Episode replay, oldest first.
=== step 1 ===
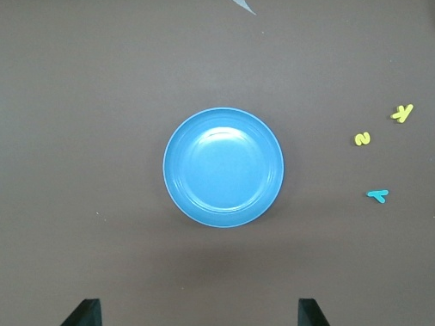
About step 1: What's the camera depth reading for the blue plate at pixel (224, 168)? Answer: 564 mm.
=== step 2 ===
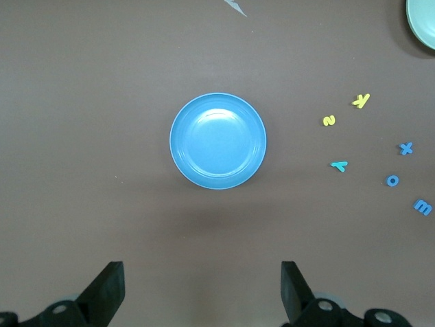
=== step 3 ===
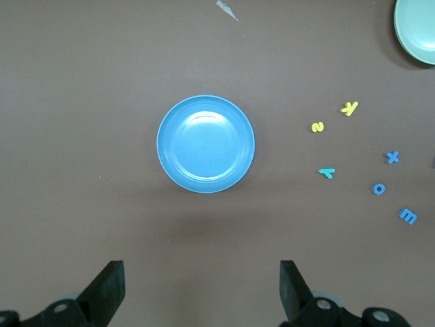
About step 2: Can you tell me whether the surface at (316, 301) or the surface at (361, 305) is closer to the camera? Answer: The surface at (316, 301).
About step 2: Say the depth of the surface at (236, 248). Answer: 605 mm.
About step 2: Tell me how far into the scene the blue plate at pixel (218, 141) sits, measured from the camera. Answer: 562 mm.
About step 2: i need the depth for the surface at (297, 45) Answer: 535 mm.
